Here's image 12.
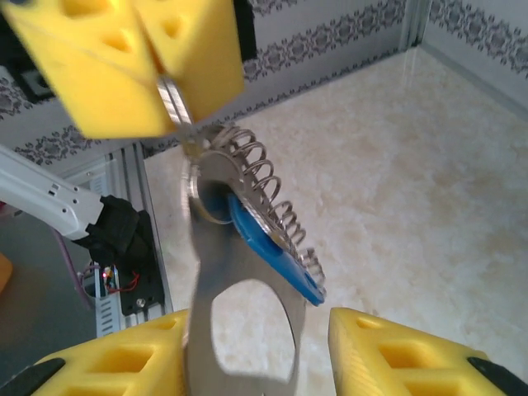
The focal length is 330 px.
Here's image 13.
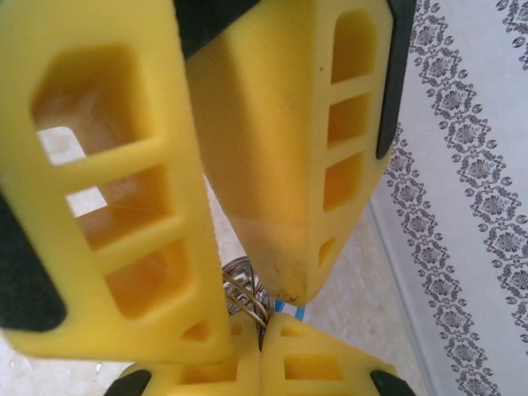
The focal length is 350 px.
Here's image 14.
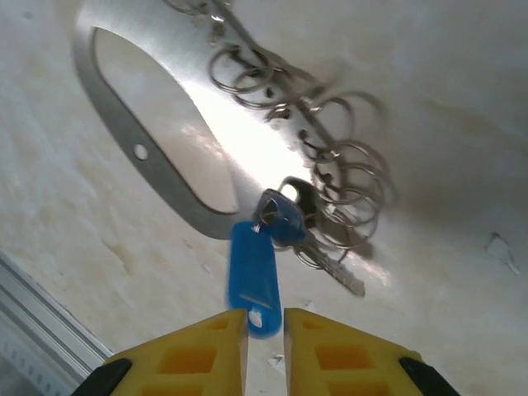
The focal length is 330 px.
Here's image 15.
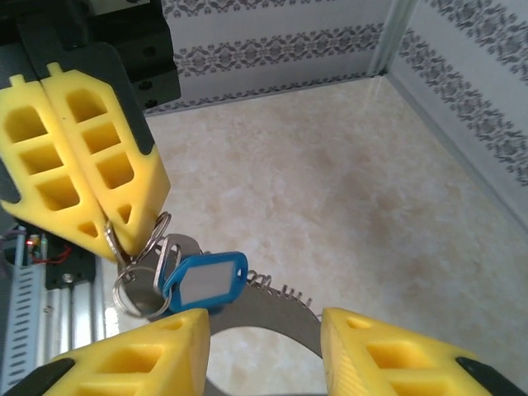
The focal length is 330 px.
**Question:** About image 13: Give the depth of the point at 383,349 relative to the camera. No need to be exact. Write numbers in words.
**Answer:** six hundred six millimetres

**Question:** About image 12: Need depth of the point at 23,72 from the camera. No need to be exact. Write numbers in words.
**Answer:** one hundred twenty-eight millimetres

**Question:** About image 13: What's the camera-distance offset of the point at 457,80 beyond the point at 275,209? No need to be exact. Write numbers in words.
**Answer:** four hundred eighty-eight millimetres

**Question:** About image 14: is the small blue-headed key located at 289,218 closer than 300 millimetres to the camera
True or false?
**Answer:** true

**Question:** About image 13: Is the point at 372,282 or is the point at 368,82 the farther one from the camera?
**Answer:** the point at 372,282

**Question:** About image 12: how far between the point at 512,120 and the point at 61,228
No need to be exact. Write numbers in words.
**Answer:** seven hundred seventy-six millimetres

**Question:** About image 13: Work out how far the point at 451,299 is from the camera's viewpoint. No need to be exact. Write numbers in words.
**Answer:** six hundred nineteen millimetres

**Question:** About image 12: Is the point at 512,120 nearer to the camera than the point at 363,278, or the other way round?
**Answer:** the point at 363,278

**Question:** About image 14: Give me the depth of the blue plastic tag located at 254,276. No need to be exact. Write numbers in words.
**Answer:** one hundred eleven millimetres

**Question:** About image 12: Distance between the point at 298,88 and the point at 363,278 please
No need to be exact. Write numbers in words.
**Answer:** five hundred thirty-seven millimetres

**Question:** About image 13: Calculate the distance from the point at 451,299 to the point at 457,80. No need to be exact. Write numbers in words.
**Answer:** three hundred seventy-eight millimetres

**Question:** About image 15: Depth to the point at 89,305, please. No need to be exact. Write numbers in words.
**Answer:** four hundred seventy-seven millimetres

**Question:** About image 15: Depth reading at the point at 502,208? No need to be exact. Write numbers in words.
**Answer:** six hundred ten millimetres

